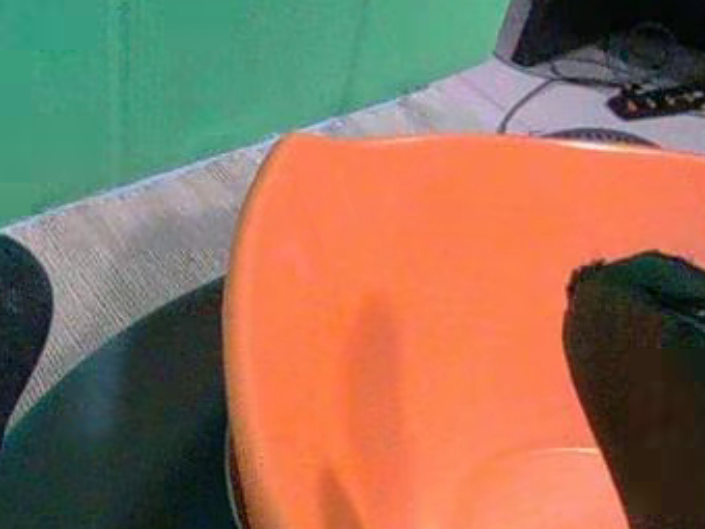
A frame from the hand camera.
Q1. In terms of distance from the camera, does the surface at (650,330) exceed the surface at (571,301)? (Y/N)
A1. N

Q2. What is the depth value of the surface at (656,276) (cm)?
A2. Roughly 9.4cm

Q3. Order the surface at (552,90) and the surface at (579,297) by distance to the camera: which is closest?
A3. The surface at (579,297)

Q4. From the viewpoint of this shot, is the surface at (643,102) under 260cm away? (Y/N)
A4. Y

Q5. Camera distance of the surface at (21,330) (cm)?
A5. Roughly 8.9cm

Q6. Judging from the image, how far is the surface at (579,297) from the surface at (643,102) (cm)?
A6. Roughly 147.9cm

